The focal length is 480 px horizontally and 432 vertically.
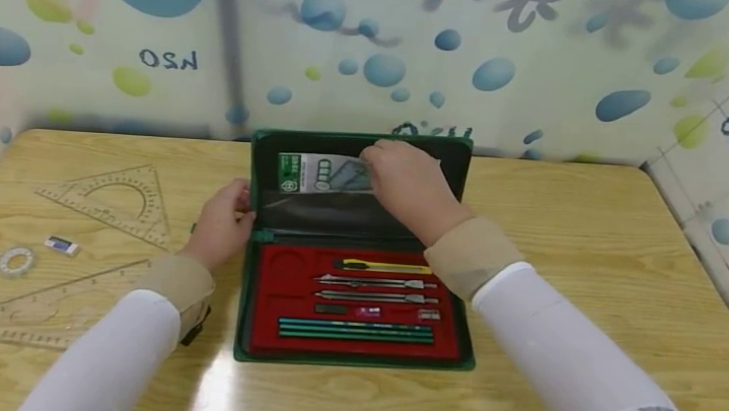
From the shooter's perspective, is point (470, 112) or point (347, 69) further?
point (470, 112)

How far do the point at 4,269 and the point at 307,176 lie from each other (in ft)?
1.259

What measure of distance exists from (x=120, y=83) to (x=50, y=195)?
0.198 metres

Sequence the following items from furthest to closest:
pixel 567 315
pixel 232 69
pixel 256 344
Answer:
pixel 232 69, pixel 256 344, pixel 567 315

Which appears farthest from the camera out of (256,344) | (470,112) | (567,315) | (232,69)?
(470,112)

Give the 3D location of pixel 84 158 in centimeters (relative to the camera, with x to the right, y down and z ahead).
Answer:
(-41.7, -7.7, 67.5)

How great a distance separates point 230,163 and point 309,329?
296 millimetres

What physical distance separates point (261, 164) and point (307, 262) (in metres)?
0.149

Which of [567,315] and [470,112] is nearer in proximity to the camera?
[567,315]

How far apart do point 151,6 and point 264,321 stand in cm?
43.8

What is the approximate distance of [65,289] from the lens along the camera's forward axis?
55.5 cm

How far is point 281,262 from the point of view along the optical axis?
608 millimetres

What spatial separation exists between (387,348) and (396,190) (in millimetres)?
206

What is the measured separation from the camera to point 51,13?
54.4 centimetres

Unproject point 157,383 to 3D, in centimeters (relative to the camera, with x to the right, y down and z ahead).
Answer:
(-21.8, 20.7, 51.3)

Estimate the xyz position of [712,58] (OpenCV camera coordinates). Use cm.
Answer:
(43.7, -20.8, 63.9)

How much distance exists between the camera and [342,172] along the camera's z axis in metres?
0.590

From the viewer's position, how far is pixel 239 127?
721 mm

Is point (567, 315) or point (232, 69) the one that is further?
point (232, 69)

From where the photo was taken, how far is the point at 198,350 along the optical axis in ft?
1.781

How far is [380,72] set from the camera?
66.4cm

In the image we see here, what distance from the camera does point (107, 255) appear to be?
0.585 m

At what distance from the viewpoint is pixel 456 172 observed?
1.965 ft
